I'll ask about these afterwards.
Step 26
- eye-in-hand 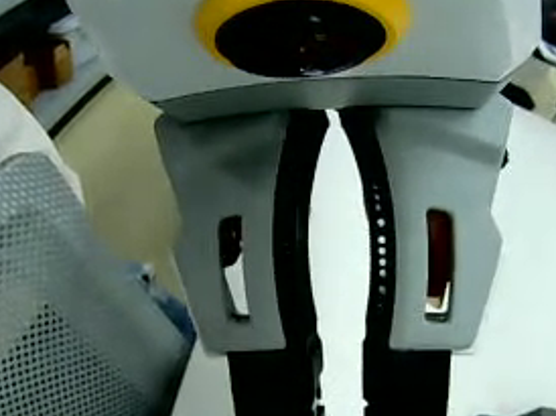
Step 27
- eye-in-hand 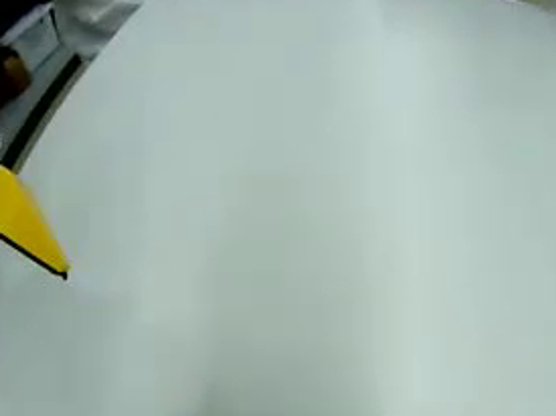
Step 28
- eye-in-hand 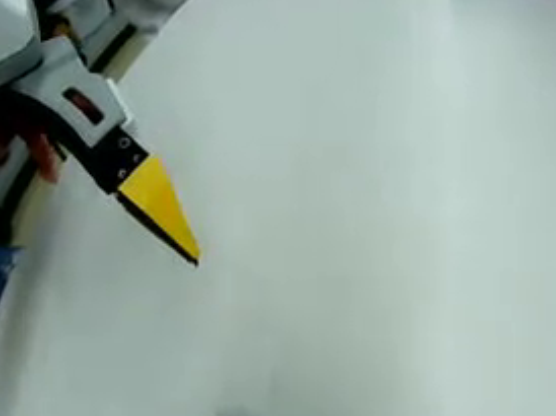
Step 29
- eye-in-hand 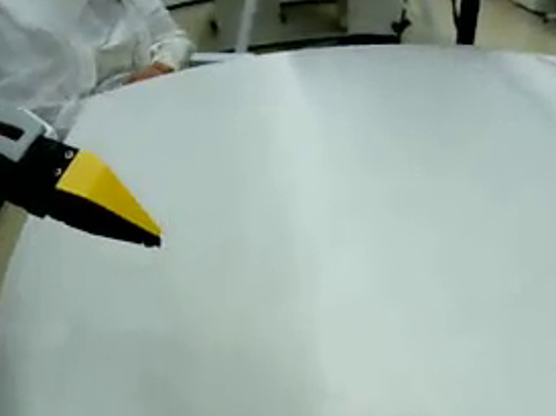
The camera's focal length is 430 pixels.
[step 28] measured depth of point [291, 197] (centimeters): 25.6
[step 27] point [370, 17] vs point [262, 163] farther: point [370, 17]
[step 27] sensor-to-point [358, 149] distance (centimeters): 28.0
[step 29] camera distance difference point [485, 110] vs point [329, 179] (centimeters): 7.4
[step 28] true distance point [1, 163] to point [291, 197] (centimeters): 148.9
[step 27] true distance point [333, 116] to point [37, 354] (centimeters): 24.6
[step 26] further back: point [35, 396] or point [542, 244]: point [542, 244]
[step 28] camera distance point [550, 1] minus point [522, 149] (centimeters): 13.2
